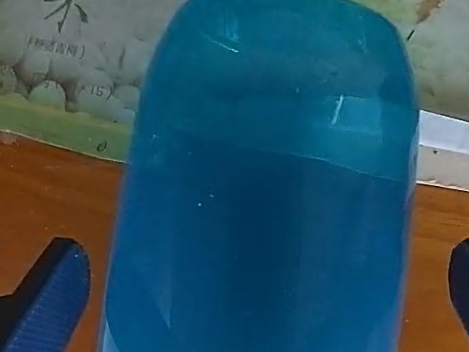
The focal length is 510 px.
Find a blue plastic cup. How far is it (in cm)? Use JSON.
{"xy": [256, 276], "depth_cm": 9.4}
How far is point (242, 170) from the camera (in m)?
0.10
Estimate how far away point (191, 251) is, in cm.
9.7
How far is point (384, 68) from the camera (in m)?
0.11
